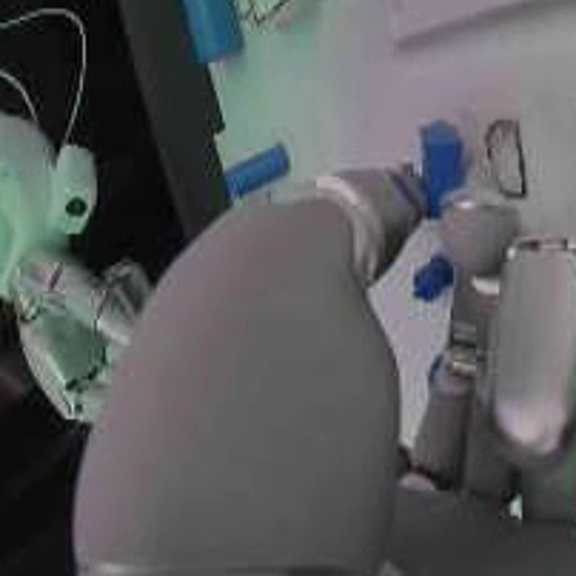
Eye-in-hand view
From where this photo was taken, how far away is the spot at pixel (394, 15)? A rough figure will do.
around 5in

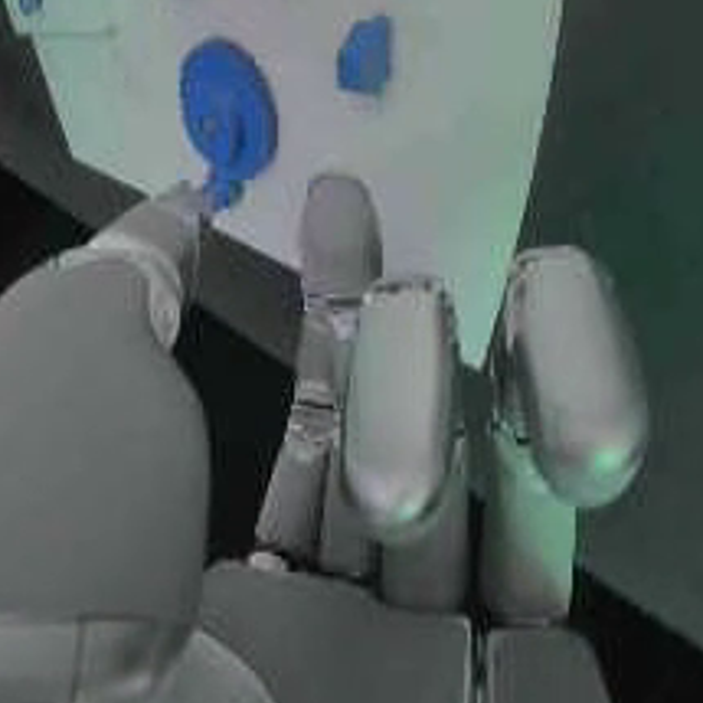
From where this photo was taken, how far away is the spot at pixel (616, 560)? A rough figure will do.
around 10in

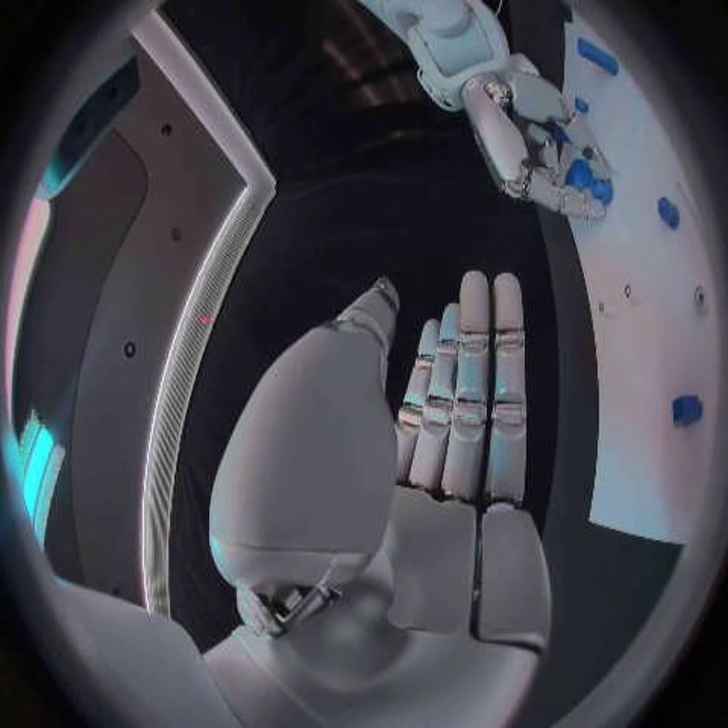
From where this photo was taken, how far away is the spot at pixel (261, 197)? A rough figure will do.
around 49in

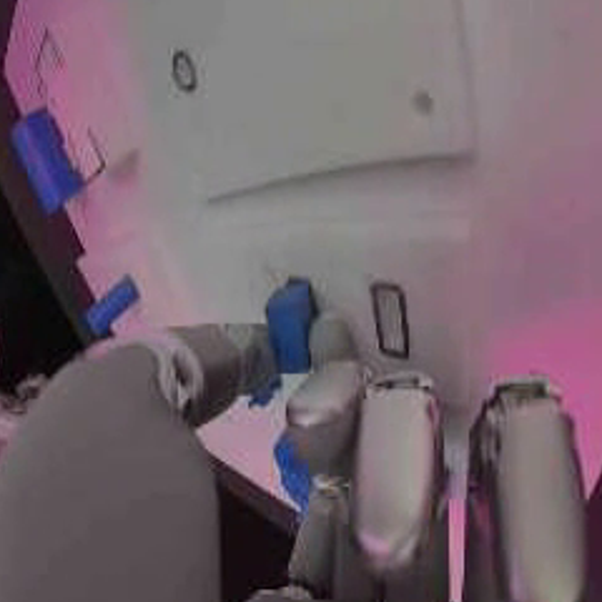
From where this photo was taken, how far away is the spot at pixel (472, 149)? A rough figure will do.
around 3in

